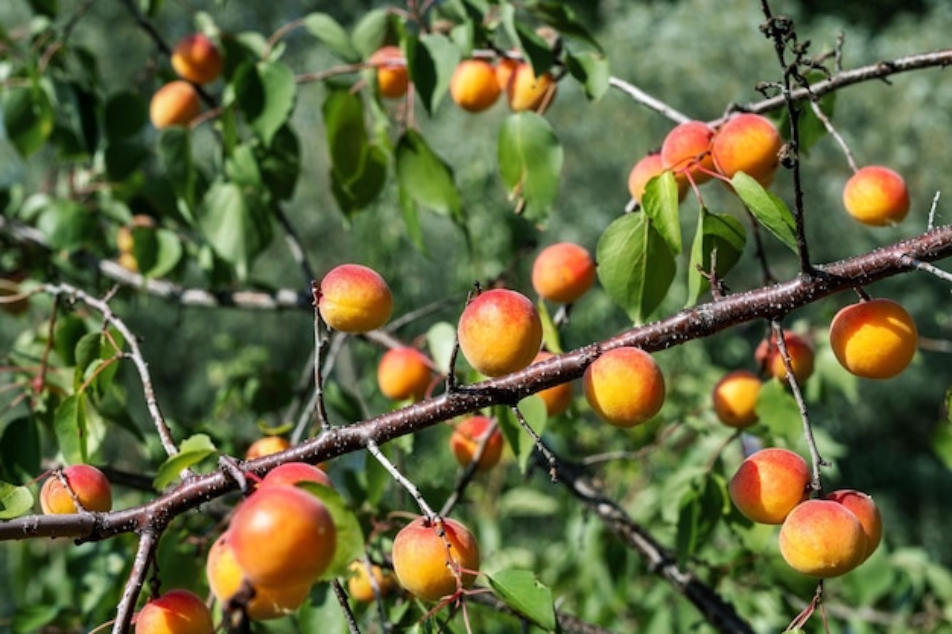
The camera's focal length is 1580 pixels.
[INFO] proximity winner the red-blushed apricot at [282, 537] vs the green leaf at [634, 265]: The red-blushed apricot.
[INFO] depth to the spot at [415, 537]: 0.75 meters.
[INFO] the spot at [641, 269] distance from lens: 0.90 meters.
